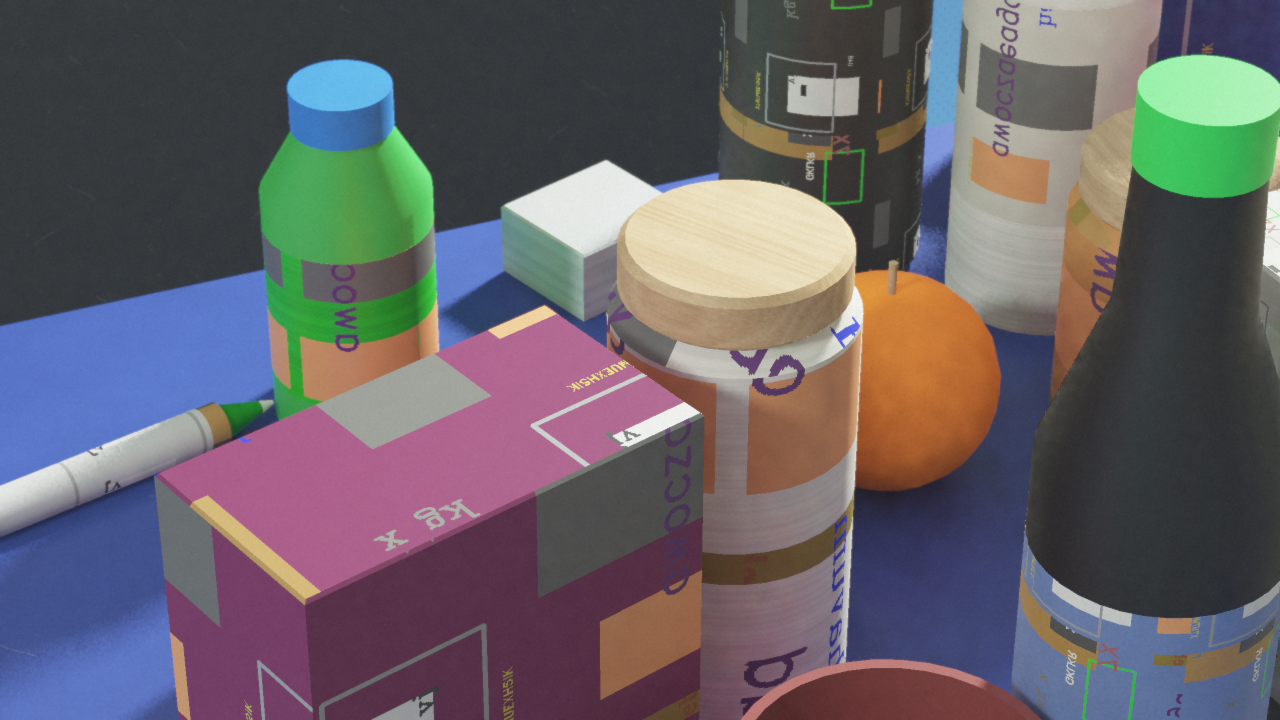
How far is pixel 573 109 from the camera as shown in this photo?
1.48 meters

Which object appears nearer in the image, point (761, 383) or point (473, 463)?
point (473, 463)

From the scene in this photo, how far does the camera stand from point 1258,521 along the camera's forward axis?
0.69m

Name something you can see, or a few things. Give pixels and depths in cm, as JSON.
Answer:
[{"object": "block", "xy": [572, 236], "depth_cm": 99.8}, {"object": "bottle", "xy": [1166, 435], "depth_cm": 67.8}]

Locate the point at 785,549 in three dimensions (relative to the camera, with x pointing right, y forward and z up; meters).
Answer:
(0.036, 0.777, -0.047)

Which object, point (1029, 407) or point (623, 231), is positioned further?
point (1029, 407)

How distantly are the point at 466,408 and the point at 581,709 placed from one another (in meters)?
0.08

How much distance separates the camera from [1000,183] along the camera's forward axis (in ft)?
3.19

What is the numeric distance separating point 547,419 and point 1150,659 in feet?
0.47

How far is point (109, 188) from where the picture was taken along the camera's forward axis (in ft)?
4.62

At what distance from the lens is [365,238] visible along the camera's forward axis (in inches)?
35.61

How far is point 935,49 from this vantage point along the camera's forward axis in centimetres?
301.0

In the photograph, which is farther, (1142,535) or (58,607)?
(58,607)

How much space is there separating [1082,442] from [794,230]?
10.6cm

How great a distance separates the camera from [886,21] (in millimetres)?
959

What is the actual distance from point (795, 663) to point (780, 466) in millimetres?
64

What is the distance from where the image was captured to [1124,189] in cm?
88.7

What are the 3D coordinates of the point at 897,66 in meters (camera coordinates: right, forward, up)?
(0.079, 0.971, 0.090)
